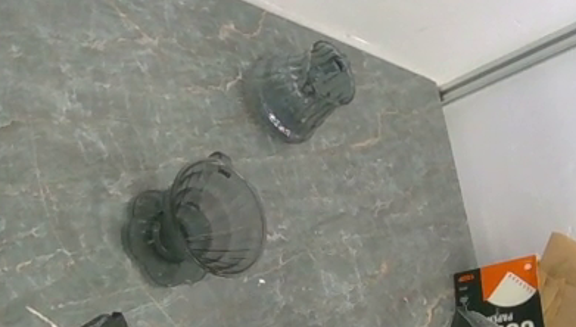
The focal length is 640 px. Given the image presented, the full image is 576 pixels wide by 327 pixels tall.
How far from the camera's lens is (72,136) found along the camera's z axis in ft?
1.854

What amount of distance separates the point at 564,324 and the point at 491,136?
0.387 meters

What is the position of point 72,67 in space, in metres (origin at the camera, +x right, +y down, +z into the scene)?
(-0.195, -0.086, 0.592)

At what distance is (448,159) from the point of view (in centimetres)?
107.9

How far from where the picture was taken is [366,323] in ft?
2.538

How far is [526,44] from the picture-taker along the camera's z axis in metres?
1.066

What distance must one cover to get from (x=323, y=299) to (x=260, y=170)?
0.167 meters

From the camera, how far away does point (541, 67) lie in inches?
42.11

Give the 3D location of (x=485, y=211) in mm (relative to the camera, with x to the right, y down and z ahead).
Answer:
(339, 84, 1089)

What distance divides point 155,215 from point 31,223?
0.121m

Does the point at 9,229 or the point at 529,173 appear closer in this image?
the point at 9,229

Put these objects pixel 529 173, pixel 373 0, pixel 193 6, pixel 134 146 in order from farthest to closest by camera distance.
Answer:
pixel 529 173
pixel 373 0
pixel 193 6
pixel 134 146

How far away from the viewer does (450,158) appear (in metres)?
1.085

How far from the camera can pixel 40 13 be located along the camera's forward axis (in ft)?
1.926

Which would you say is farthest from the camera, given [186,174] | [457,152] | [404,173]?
[457,152]

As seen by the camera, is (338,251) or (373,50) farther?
(373,50)

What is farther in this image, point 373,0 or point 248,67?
point 373,0

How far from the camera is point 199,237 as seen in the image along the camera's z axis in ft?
1.751

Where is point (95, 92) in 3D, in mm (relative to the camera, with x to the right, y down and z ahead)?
(-178, -64, 599)

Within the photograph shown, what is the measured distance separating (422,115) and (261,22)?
14.08 inches

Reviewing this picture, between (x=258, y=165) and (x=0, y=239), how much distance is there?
1.019 ft

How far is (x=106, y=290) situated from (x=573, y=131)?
793 mm

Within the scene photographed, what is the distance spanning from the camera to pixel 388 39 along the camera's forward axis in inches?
38.48
